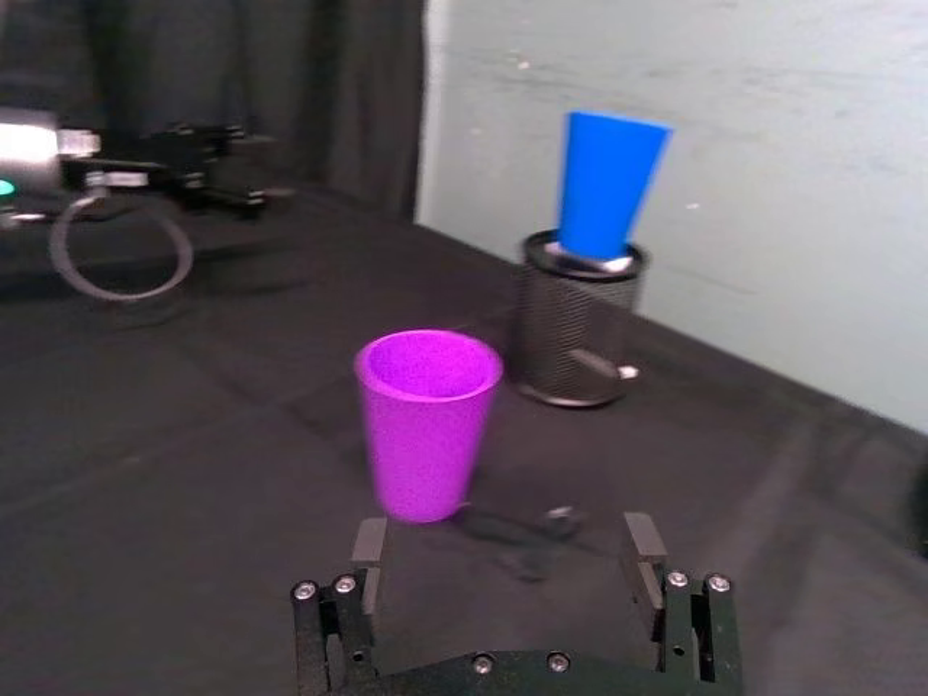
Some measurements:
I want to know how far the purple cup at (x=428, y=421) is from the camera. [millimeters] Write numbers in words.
Two hundred forty-four millimetres
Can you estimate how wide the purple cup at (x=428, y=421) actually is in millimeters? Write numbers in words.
Fifty-five millimetres
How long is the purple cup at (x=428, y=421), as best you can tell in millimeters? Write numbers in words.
Ninety-seven millimetres
